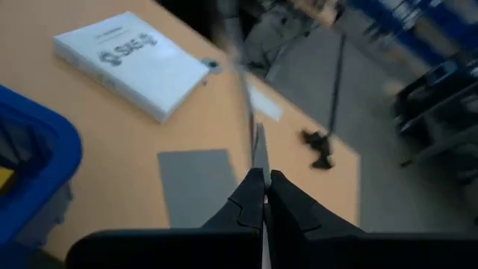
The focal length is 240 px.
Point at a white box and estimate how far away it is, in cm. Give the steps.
Position in the image: (116, 48)
Edge pixels: (84, 27), (188, 94)
Span in the image = √((188 - 84)² + (94 - 27)²) = 124 px
Actual span ≈ 29.8 cm
Distance = focal length · actual span / span in the image = 240 · 29.8 / 124 = 57.7 cm
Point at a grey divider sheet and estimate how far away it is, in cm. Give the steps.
Position in the image: (199, 183)
Edge pixels: (164, 192), (236, 182)
Span in the image = √((236 - 164)² + (192 - 182)²) = 73 px
Actual span ≈ 17.5 cm
Distance = focal length · actual span / span in the image = 240 · 17.5 / 73 = 57.5 cm
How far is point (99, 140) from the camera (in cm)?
49.4
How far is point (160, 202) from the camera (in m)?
0.489
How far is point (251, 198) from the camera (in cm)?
7.3
